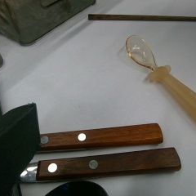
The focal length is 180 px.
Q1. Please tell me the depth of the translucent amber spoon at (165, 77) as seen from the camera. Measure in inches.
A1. Maybe 6.8in.

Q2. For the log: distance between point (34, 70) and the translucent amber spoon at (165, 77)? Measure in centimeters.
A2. 13.4cm

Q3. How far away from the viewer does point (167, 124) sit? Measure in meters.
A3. Roughly 0.150m.

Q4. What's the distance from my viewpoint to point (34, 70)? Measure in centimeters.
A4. Somewhere near 18.9cm.

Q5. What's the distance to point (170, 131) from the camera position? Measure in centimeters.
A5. Depth: 14.6cm.

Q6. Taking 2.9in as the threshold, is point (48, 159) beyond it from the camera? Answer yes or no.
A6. Yes.

